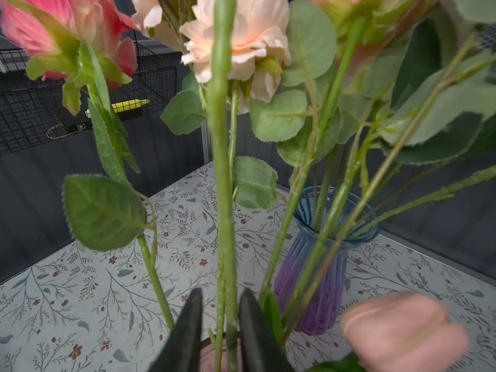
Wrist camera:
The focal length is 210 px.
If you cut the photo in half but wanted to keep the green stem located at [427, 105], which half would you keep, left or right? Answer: right
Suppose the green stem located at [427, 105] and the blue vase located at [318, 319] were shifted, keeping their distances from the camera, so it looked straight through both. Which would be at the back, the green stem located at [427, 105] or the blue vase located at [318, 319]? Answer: the blue vase
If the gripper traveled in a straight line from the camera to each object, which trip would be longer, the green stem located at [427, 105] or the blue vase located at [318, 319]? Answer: the blue vase
